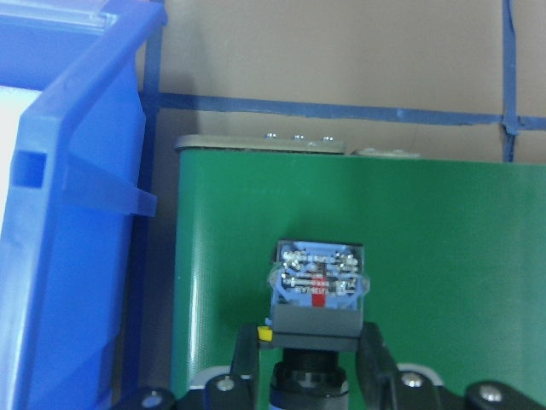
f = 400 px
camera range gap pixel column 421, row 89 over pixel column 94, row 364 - 0.073 metres
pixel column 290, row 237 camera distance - 0.186 metres
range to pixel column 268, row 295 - 0.183 metres
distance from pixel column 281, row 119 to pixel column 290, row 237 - 0.106 metres
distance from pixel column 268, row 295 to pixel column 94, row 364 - 0.098 metres
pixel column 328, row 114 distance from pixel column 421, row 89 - 0.069 metres
